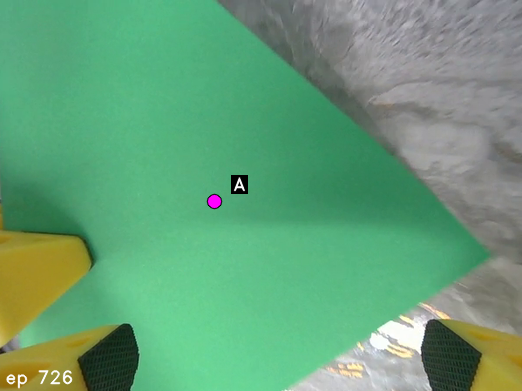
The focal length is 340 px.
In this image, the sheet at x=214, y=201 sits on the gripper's left.
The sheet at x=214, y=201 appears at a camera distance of 12.0 cm.
